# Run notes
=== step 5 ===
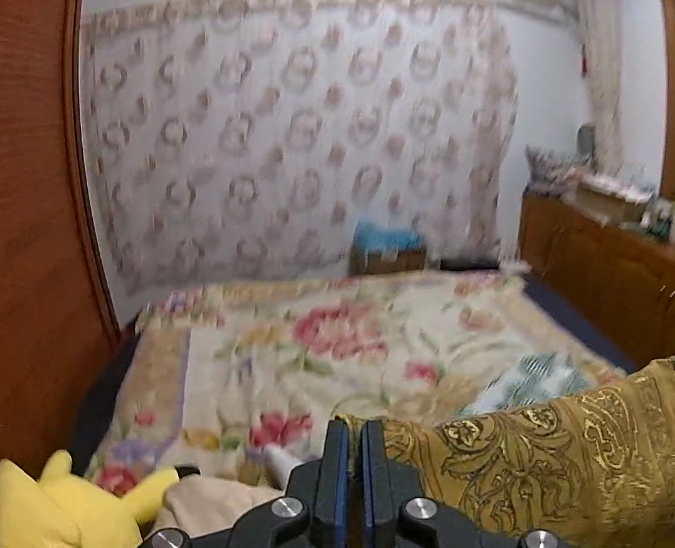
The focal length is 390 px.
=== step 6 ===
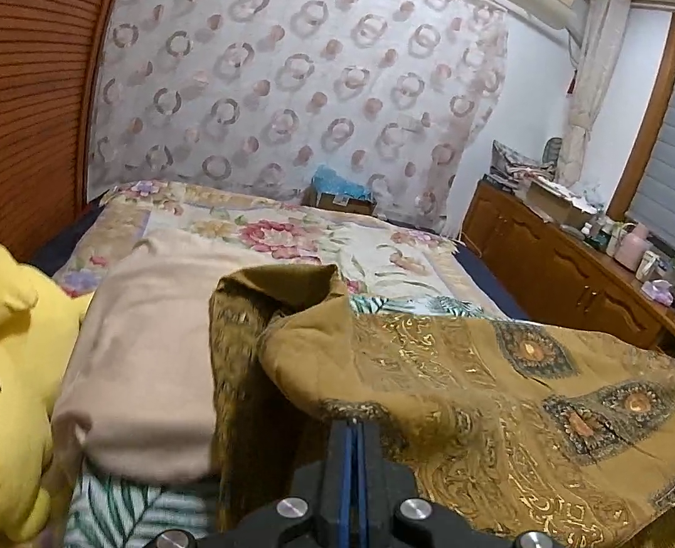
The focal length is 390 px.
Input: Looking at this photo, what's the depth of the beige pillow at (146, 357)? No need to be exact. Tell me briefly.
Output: Its depth is about 0.2 metres.
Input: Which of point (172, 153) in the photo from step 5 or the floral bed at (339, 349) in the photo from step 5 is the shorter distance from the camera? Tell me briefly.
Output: the floral bed at (339, 349) in the photo from step 5
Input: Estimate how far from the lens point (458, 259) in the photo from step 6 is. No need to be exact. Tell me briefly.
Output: It's about 1.5 metres away.
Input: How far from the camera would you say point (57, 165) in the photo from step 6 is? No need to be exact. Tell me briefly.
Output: Close to 0.8 metres.
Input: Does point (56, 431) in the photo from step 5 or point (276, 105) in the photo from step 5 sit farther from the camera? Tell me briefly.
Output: Point (276, 105) in the photo from step 5 sits farther back.
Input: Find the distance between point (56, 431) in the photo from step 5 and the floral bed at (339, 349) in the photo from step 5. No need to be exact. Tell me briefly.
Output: Straight line: 0.7 metres.
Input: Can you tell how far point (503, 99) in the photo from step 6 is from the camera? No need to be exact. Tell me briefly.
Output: Approximately 2.1 metres.
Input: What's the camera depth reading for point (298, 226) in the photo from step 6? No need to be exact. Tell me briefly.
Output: Maybe 1.3 metres.
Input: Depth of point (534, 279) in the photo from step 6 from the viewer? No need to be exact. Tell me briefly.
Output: 1.8 metres.
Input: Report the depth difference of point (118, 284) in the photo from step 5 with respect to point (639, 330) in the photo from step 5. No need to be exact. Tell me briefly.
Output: 0.6 metres, approximately.
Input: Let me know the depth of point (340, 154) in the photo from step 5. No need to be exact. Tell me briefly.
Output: Point (340, 154) in the photo from step 5 sits about 1.9 metres away.
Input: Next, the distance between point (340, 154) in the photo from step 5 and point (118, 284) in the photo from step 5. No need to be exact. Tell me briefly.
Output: 1.4 metres or so.
